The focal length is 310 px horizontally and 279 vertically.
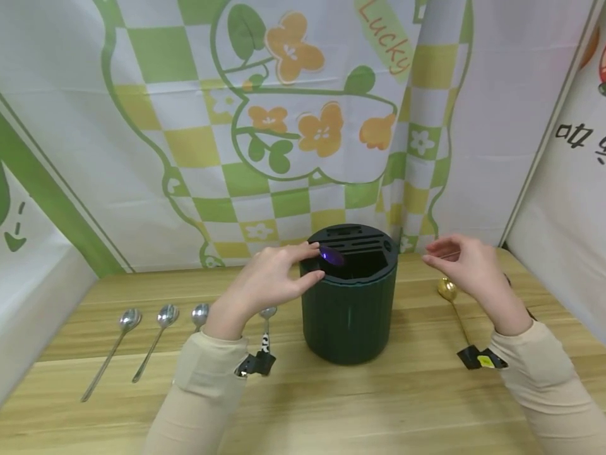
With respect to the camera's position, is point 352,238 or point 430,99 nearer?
point 352,238

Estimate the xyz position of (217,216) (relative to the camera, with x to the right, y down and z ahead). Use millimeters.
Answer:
(-164, -23, 606)

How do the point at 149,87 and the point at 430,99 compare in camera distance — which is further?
the point at 430,99

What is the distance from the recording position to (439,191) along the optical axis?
65.0cm

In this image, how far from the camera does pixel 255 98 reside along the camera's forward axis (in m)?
0.47

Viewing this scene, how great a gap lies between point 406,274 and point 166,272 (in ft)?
1.88

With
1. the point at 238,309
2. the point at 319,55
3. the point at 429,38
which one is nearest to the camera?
the point at 238,309

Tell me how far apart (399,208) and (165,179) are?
503mm

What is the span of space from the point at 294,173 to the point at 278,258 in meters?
0.23

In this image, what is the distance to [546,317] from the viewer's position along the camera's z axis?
56.8 centimetres

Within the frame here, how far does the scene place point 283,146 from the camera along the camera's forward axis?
20.47 inches

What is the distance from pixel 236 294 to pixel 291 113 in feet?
1.04

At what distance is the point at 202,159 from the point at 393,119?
331mm

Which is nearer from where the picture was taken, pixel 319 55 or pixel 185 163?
pixel 319 55

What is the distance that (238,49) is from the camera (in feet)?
1.42

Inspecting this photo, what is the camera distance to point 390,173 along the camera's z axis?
0.67 meters

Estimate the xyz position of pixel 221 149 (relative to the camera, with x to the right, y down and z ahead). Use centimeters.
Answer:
(-13.4, -14.3, 51.6)

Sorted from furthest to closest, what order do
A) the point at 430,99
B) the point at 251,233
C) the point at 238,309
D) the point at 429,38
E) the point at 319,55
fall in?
the point at 251,233 > the point at 430,99 > the point at 429,38 > the point at 319,55 > the point at 238,309

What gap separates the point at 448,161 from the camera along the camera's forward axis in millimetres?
617

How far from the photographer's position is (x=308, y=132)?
0.51 meters

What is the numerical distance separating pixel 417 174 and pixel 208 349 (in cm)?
52.5

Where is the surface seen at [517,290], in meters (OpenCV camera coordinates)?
(0.460, 0.149, 0.641)

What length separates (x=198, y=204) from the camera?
587 mm
